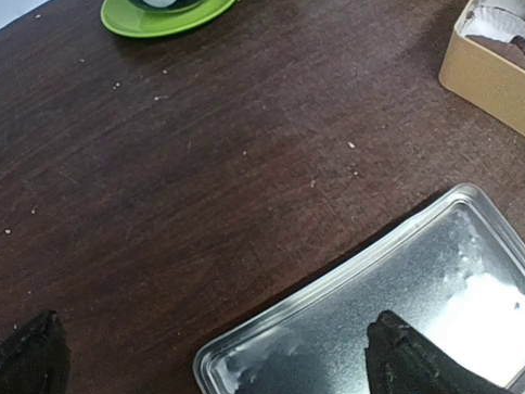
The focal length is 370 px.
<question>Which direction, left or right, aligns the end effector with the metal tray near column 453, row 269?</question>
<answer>Right.</answer>
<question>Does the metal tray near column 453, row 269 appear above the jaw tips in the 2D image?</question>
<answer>Yes.</answer>
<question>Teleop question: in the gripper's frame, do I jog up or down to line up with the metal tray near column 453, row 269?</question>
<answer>Down.</answer>
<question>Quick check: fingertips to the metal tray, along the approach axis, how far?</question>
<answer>63 millimeters.</answer>
